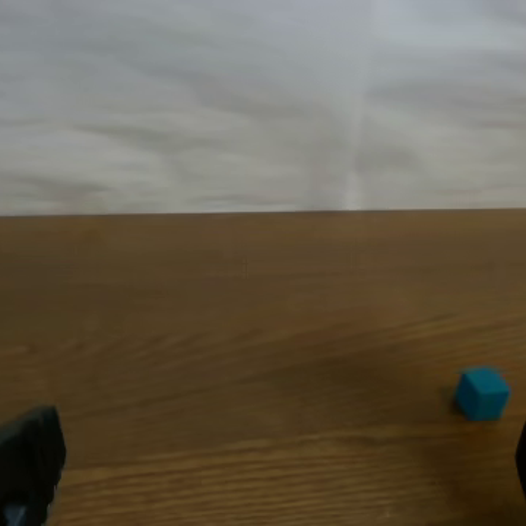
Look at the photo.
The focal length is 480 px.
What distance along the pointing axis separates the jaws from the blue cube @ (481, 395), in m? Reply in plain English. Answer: The fingertips would draw level with the blue cube @ (481, 395) after a forward move of 0.20 metres.
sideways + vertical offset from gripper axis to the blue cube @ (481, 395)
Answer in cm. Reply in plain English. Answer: Aligning the claw with the blue cube @ (481, 395) in the gripper frame takes 13 centimetres right and 16 centimetres down.
